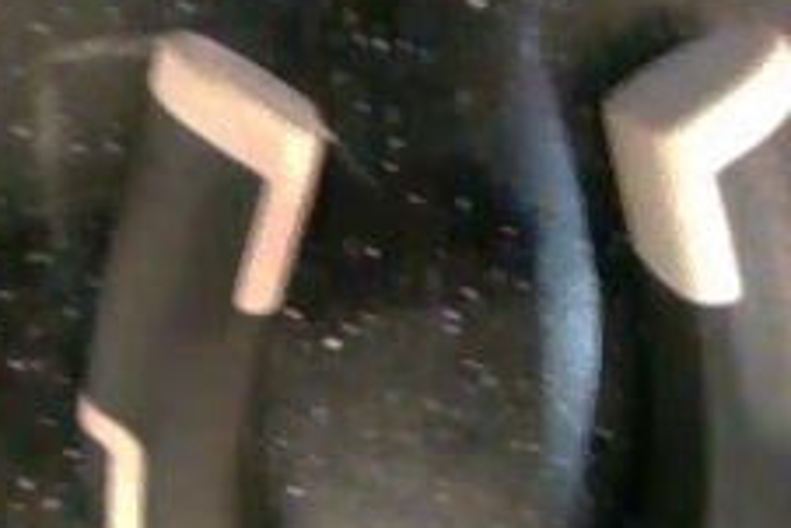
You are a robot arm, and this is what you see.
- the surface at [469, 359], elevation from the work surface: 0.0 inches
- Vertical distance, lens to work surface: 3.3 inches
